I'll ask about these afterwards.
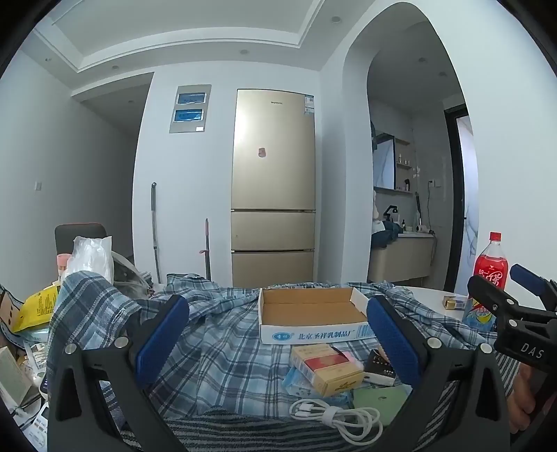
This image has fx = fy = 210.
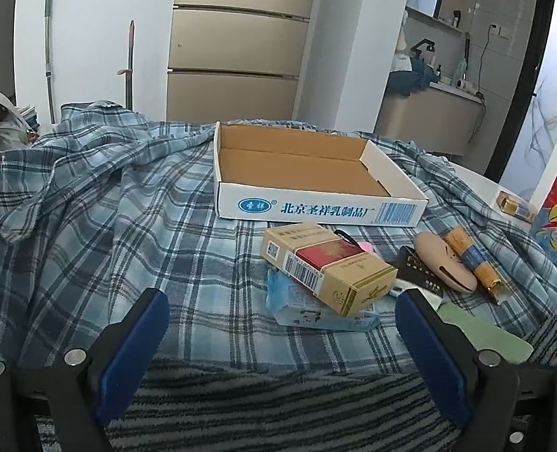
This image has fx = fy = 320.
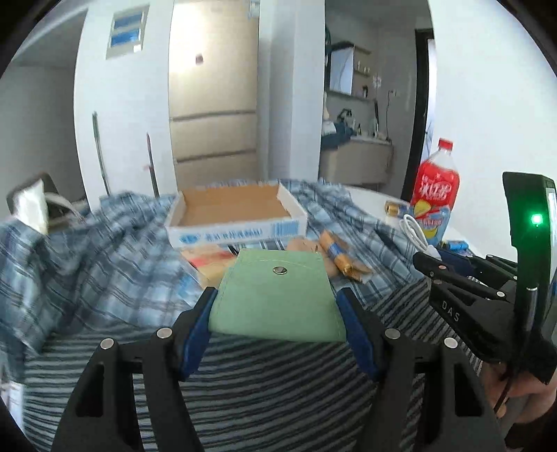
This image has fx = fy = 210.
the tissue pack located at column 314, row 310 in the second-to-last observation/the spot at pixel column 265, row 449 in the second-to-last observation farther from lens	tissue pack located at column 314, row 310 in the second-to-last observation
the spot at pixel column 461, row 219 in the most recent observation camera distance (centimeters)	50
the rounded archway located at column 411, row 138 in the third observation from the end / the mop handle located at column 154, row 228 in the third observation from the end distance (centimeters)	287
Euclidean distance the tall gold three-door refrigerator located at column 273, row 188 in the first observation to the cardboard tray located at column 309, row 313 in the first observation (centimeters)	94
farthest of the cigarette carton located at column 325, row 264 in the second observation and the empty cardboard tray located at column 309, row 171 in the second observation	empty cardboard tray
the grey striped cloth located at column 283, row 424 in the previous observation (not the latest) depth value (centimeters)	14
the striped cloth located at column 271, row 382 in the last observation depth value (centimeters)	15
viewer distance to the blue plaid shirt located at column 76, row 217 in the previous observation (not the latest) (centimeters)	25
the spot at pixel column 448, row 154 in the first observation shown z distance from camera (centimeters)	155
